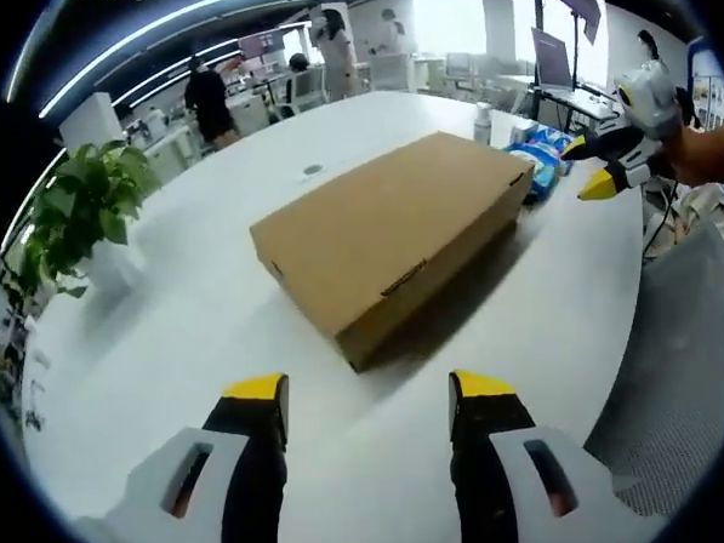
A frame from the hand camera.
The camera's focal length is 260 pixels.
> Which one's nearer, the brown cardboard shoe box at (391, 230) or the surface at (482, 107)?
brown cardboard shoe box at (391, 230)
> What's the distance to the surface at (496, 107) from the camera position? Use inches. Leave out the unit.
74.4
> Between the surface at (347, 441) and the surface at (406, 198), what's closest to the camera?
surface at (347, 441)
